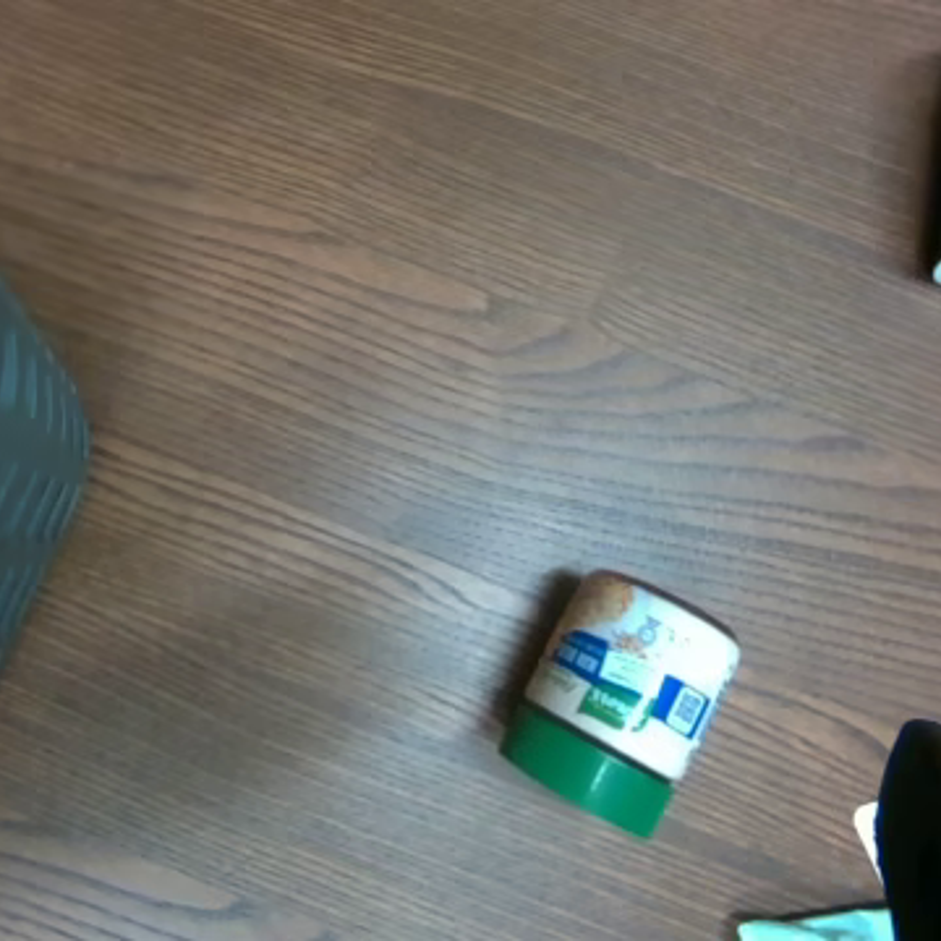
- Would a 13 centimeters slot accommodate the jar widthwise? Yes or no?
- Yes
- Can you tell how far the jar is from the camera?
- 30.9 centimeters
